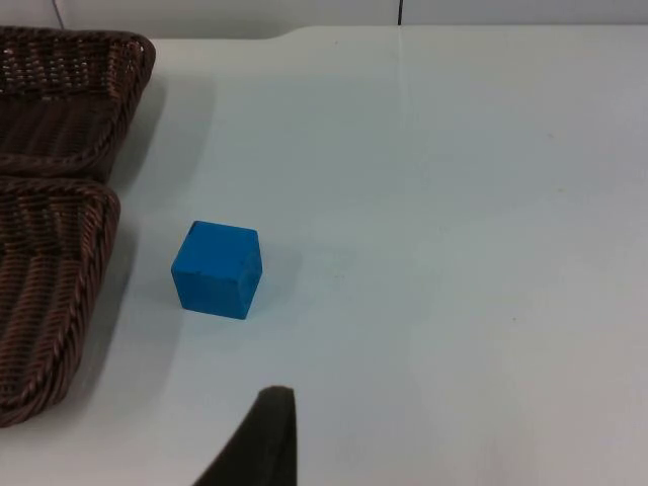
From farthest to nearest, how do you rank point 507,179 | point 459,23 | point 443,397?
point 459,23 → point 507,179 → point 443,397

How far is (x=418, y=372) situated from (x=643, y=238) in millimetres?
234

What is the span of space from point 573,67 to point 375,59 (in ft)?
0.702

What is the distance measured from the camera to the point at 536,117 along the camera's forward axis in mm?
618

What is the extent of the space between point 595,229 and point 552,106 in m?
0.168

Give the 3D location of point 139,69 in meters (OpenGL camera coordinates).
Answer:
(-0.165, 0.173, -0.560)

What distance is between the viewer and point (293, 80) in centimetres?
66.2

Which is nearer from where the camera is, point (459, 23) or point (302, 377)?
point (302, 377)

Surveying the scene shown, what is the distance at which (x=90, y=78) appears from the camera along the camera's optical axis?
607mm

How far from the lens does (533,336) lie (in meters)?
0.455

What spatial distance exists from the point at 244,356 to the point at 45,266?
0.176 m

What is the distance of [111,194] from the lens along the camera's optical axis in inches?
18.00

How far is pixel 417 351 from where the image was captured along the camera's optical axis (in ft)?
1.469

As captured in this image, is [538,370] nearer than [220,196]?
Yes

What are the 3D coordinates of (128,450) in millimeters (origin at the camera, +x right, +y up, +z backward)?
(-126, -123, -403)

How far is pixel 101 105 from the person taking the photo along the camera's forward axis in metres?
0.605

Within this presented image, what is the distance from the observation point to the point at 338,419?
0.415m

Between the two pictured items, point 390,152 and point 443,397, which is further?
point 390,152

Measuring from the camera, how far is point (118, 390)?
0.430 m

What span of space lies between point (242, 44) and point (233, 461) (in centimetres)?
68.5

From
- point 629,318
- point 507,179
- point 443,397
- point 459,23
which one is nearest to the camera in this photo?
point 443,397

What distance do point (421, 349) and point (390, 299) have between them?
1.95 inches

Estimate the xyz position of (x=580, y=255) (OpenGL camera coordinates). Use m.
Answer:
(0.209, 0.004, -0.504)
